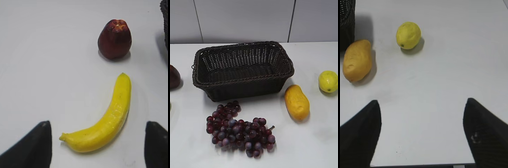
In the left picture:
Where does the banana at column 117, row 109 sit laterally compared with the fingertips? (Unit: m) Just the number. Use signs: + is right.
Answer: +0.037
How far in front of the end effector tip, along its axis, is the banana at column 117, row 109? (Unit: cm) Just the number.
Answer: 22.6
